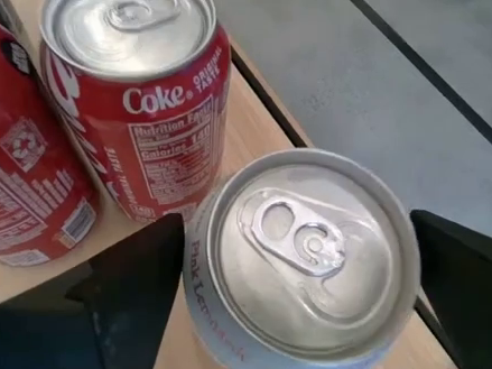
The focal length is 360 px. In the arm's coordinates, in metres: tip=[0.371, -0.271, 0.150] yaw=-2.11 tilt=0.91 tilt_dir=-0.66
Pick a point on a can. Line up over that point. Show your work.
Can: at (137, 51)
Spot straight below the gripper: (296, 234)
Gap right in the picture ≈ -0.051 m
Gap up in the picture ≈ 0.044 m
Picture right, in the arm's axes = (cos(yaw), sin(yaw)) = (cos(-2.11), sin(-2.11)) = (-0.513, -0.858)
Picture up, in the arm's axes = (-sin(yaw), cos(yaw)) = (0.858, -0.513)
Move = gap right × picture right + gap up × picture up = -0.051 × (-0.513, -0.858) + 0.044 × (0.858, -0.513) = (0.064, 0.021) m
Target = tip + move = (0.371, -0.271) + (0.064, 0.021) = (0.435, -0.250) m
Distance to move = √(0.064² + 0.021²) = 0.067 m
Lined up before the move (within 0.02 m)? 0.067 ≥ 0.02, so no
